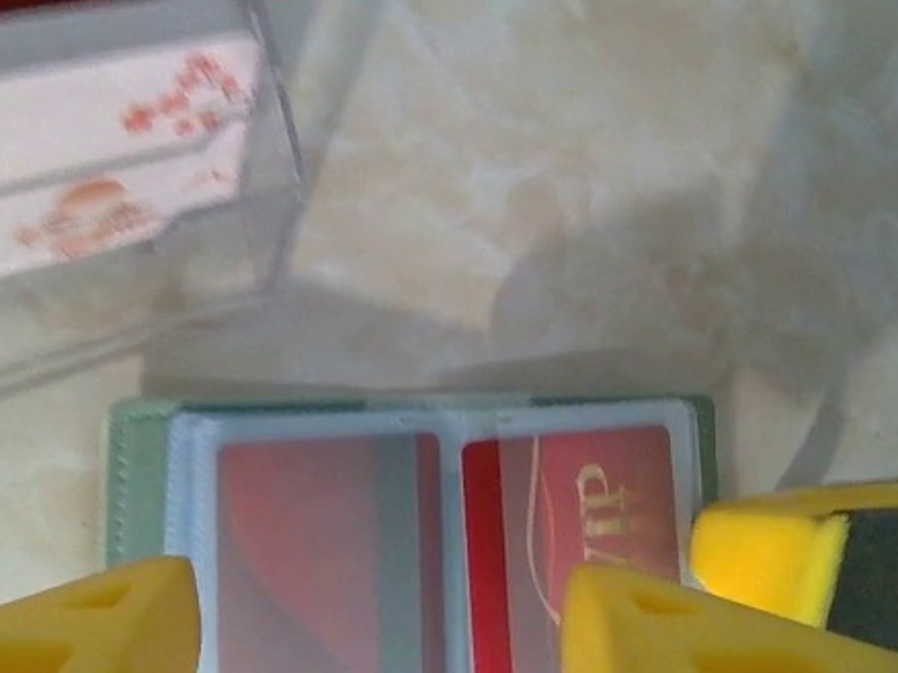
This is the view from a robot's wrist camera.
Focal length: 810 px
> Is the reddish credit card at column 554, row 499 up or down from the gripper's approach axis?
Down.
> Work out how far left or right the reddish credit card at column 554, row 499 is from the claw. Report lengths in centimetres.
Right by 4.1 cm.
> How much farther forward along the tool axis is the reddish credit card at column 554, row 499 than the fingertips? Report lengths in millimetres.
82 mm.
